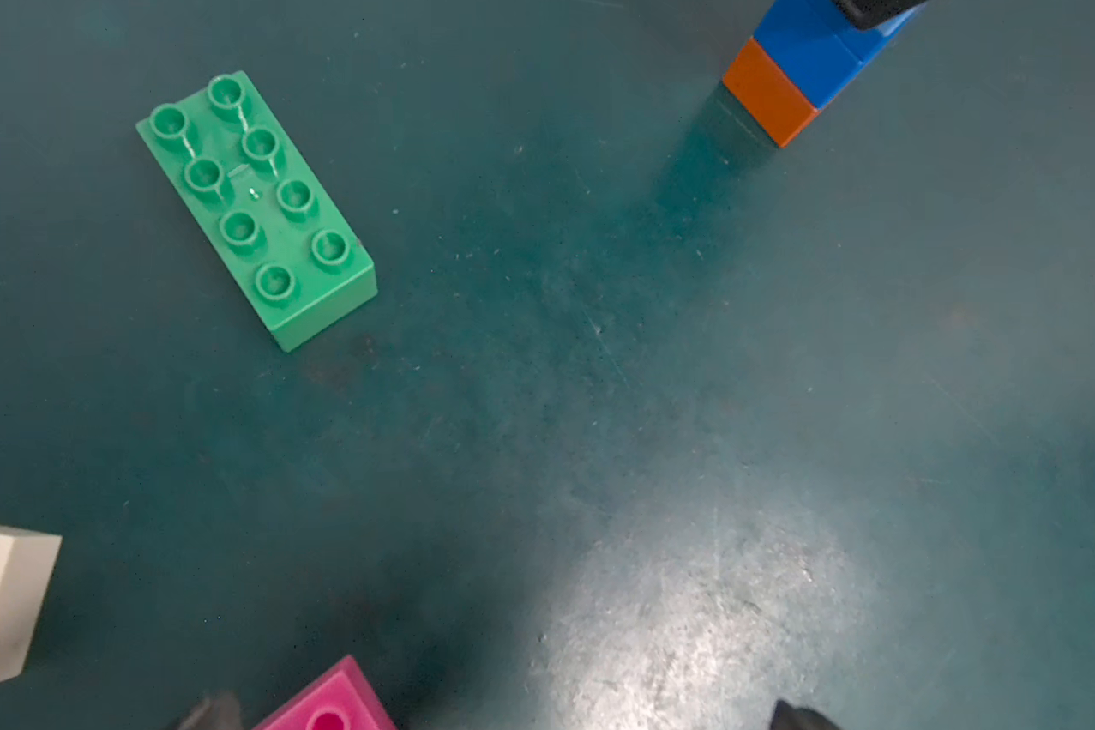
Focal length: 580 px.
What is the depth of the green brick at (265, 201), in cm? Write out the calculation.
Physical size: about 3.0 cm
Opposite edges: (208, 239), (311, 171)
Apparent size = sqrt((311 - 208)^2 + (239 - 171)^2) = 123 px
Depth = focal length * physical size / apparent size = 580 * 3.0 / 123 = 14.1 cm
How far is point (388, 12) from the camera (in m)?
0.182
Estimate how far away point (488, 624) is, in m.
0.155
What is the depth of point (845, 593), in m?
0.172
